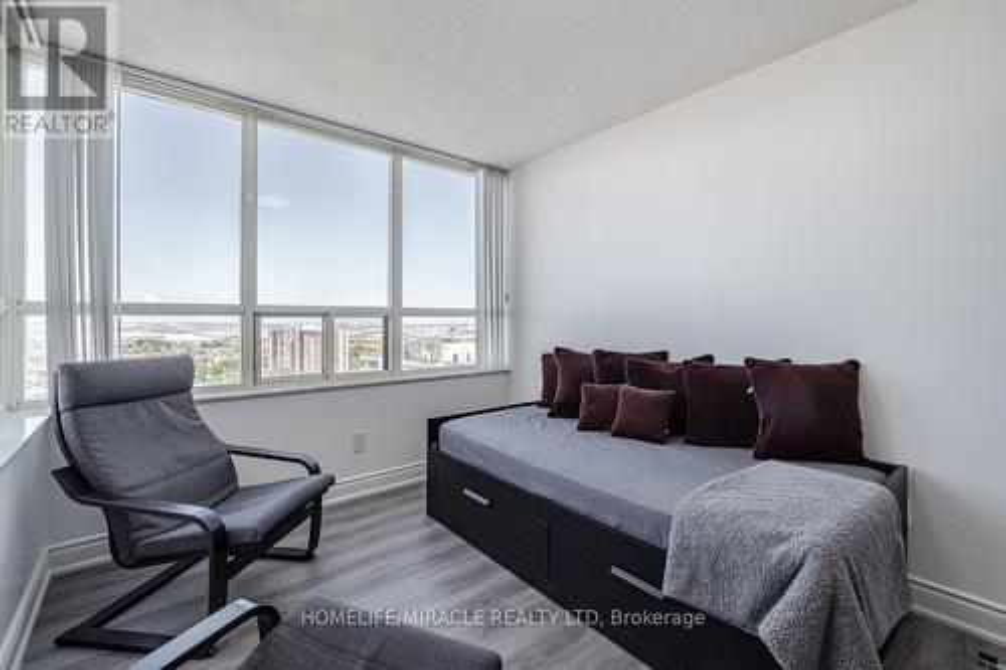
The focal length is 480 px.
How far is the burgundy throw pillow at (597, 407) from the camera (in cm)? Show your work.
Endpoints: (599, 383), (599, 431)
Real size ~ 28.4 cm
Apparent size = 431 - 383 = 48 px
Distance = focal length * real size / apparent size = 480 * 28.4 / 48 = 284.0 cm
